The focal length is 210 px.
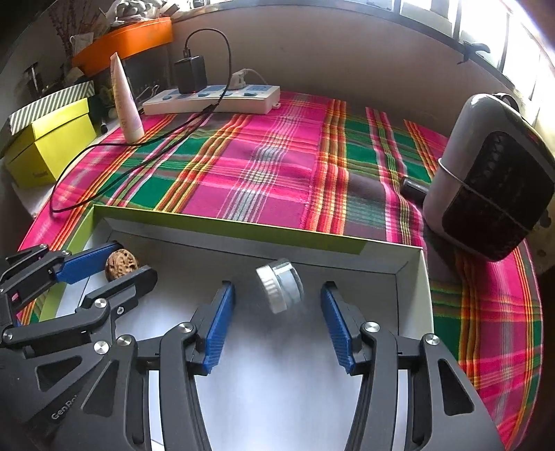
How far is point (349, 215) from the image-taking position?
16.5 centimetres

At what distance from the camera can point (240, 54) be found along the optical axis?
34.8cm

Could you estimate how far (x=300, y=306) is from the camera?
122mm

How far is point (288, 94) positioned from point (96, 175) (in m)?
0.34

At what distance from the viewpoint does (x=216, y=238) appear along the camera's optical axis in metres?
0.13

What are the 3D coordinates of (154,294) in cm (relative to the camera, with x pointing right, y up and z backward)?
(-8.2, -4.2, -12.3)

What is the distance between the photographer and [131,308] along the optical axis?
93 mm

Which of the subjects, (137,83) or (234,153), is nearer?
(234,153)

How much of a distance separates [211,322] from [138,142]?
0.30 metres

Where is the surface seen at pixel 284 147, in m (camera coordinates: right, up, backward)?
(0.010, 0.092, -0.219)

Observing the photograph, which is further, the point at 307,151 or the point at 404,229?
the point at 307,151

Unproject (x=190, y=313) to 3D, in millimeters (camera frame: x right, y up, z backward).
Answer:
(-52, -50, -118)

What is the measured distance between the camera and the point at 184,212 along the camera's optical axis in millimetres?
165

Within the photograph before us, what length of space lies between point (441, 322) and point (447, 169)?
0.11 metres

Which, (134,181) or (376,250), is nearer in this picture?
(376,250)

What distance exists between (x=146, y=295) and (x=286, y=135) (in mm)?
220

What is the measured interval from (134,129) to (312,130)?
0.26 m

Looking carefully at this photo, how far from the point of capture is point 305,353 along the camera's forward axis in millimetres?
106

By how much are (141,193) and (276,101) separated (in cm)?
24.3

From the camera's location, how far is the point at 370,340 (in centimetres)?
6.9

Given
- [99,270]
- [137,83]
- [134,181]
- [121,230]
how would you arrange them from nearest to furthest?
1. [99,270]
2. [121,230]
3. [134,181]
4. [137,83]

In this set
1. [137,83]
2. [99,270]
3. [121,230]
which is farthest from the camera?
[137,83]

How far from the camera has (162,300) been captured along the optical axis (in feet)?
0.40
